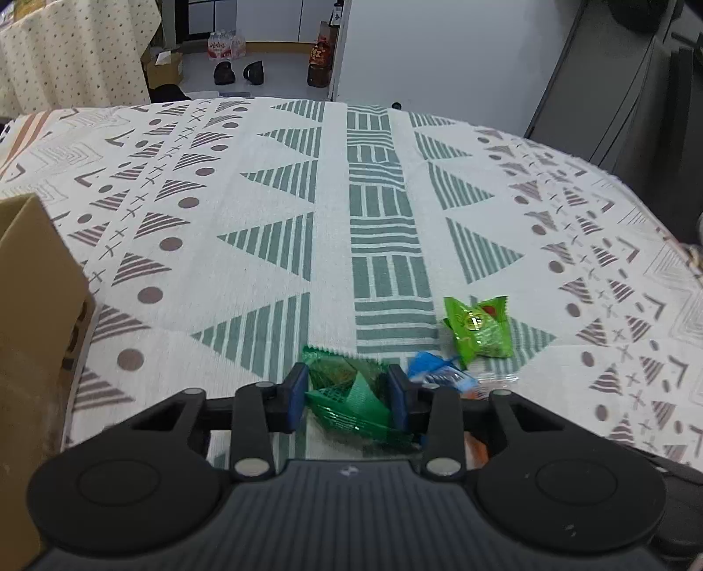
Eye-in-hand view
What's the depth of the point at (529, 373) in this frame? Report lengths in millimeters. 198 millimeters
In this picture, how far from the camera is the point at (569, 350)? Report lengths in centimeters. 21.2 centimeters
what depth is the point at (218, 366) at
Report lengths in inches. 6.7 inches
